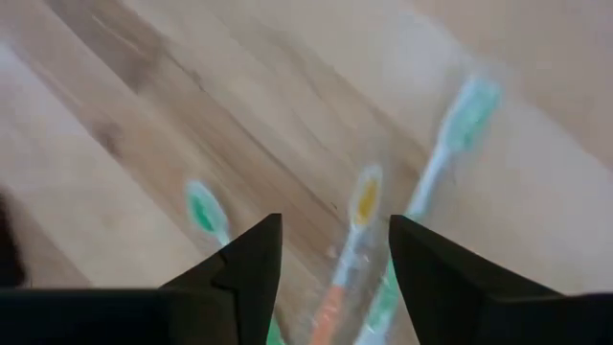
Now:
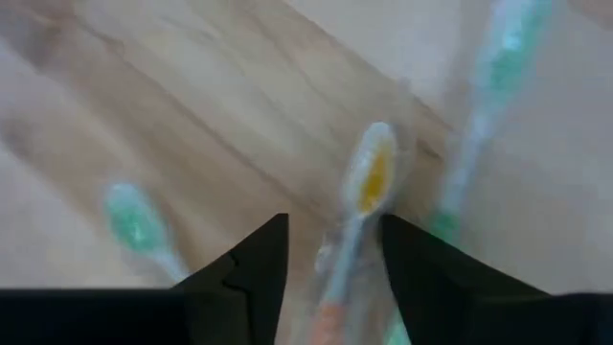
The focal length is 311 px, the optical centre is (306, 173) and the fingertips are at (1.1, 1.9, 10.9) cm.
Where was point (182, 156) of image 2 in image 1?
[241, 165]
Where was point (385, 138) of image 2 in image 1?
[374, 176]
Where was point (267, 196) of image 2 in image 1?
[299, 200]
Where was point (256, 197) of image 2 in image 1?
[291, 200]
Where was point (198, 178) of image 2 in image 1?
[252, 182]
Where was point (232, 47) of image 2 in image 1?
[283, 89]
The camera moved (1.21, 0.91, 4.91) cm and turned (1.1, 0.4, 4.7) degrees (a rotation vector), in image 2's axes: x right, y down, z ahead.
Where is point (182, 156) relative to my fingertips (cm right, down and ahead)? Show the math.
Match in image 1: (241, 165)
Lens distortion: small
Without the rotation = (241, 165) rotated by (-1.1, -0.4, -4.7) degrees = (239, 176)
Shift in x = 239 - 182 = 57 px
Pixels from centre = 239 - 306 = -67 px
Depth = (focal length · move right - pixels from centre · move ahead) / shift = (311 · 1.21 - (-67) · 4.91) / 57 = (376.31 - (-328.97)) / 57 = 705.28 / 57 = 12.4 cm
Right of the camera = (x - centre x) · depth / focal length = (182 - 306) · 12.4 / 311 = -4.9 cm
Down from the camera = (y - centre y) · depth / focal length = (156 - 173) · 12.4 / 311 = -0.7 cm
From the fingertips = (right, down, depth) - fingertips = (-4.9, -0.7, 12.4) - (1.1, 1.9, 10.9) = (-6.0, -2.6, 1.5) cm
If I closed now, would that point be between the fingertips? no
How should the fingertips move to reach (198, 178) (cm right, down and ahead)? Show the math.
Match in image 1: (252, 182)
Lens distortion: small
Without the rotation = (252, 182) rotated by (-1.1, -0.4, -4.7) degrees = (251, 192)
Shift in x = 251 - 198 = 53 px
Pixels from centre = 251 - 306 = -55 px
Depth = (focal length · move right - pixels from centre · move ahead) / shift = (311 · 1.21 - (-55) · 4.91) / 53 = (376.31 - (-270.05)) / 53 = 646.36 / 53 = 12.2 cm
Right of the camera = (x - centre x) · depth / focal length = (198 - 306) · 12.2 / 311 = -4.2 cm
Down from the camera = (y - centre y) · depth / focal length = (178 - 173) · 12.2 / 311 = 0.2 cm
From the fingertips = (right, down, depth) - fingertips = (-4.2, 0.2, 12.2) - (1.1, 1.9, 10.9) = (-5.3, -1.7, 1.3) cm
If I closed now, would that point be between the fingertips? no
